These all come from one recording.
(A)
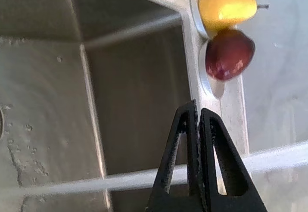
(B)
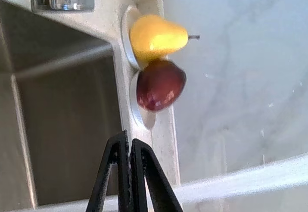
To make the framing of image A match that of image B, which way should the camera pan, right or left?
right
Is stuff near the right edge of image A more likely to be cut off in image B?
no
